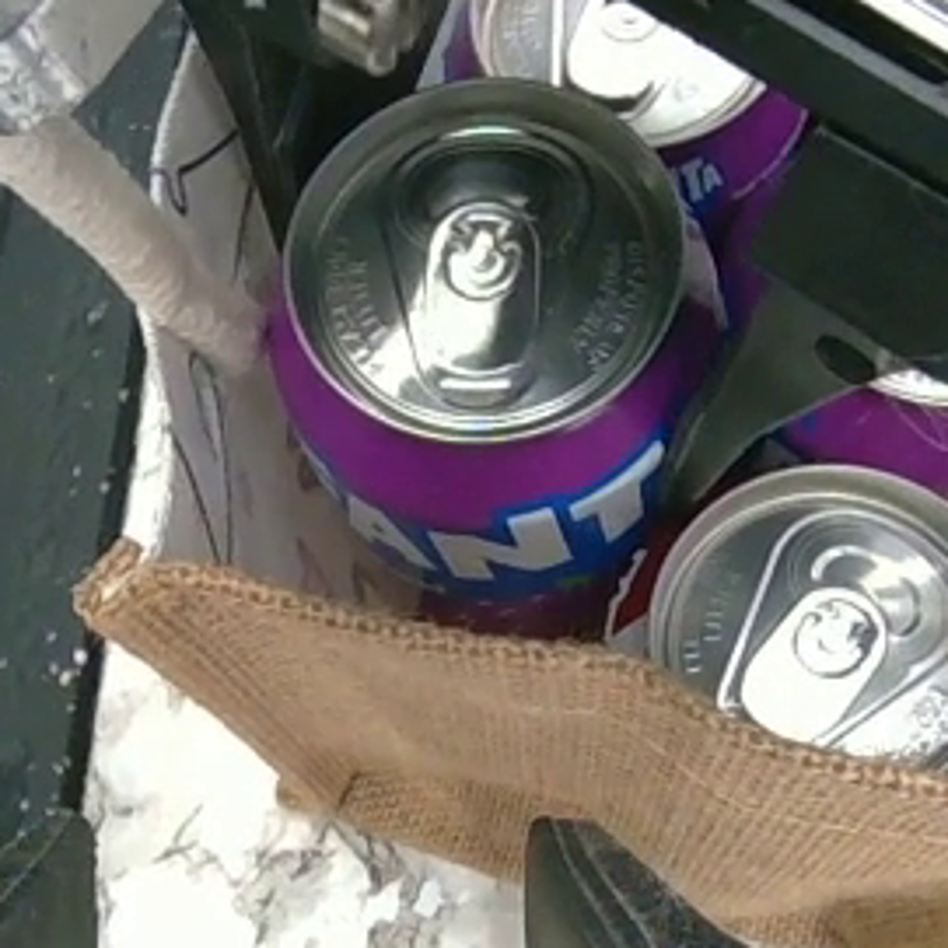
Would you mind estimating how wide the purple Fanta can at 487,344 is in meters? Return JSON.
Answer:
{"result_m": 0.06}
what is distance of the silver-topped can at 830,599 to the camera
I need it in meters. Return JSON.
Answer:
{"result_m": 0.20}
